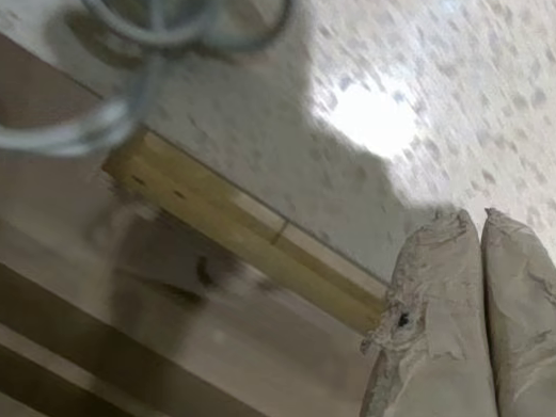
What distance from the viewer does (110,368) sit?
2.431ft

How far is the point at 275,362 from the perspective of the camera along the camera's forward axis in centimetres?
80.1

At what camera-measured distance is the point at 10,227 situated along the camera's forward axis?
30.92 inches

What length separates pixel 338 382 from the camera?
804mm

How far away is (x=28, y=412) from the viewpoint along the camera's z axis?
2.099 ft

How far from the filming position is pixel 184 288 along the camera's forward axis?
0.800 m

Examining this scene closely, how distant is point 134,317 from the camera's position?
2.609ft

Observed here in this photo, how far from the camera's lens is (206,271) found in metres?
0.802

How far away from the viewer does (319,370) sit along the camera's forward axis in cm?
80.6
